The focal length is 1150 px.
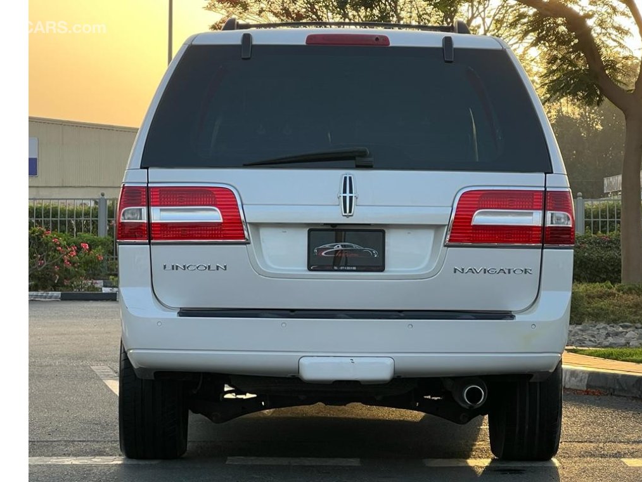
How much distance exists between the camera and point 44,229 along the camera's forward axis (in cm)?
2101

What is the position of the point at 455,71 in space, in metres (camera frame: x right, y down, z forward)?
(0.57, -0.72, 4.86)

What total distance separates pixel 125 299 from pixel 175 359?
324 millimetres

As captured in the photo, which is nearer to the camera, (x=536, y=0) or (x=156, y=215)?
(x=156, y=215)

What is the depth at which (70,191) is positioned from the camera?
2138 inches

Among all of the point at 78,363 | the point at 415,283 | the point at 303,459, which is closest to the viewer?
the point at 415,283

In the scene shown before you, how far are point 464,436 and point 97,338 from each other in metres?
6.35

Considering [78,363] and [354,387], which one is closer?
[354,387]

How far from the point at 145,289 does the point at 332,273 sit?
764 mm

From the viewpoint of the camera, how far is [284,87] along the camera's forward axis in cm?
485

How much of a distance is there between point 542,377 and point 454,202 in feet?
2.78

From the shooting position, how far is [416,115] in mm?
4796

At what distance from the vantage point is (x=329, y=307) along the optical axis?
4.57 metres

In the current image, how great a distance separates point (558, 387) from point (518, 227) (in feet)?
3.33

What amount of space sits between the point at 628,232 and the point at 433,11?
11.6 metres

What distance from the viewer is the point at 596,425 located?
6.76 metres

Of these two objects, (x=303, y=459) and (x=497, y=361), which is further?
(x=303, y=459)

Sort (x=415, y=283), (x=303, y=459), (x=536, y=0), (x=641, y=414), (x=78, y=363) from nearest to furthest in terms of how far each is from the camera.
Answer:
(x=415, y=283), (x=303, y=459), (x=641, y=414), (x=78, y=363), (x=536, y=0)

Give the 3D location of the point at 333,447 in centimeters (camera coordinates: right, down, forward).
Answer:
(6, 107, 597)

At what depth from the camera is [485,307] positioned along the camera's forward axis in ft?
15.1

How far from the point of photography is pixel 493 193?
4.62 metres

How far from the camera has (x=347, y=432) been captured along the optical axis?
6490 mm

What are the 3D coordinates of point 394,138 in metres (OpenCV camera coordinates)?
(0.30, -0.42, 4.75)
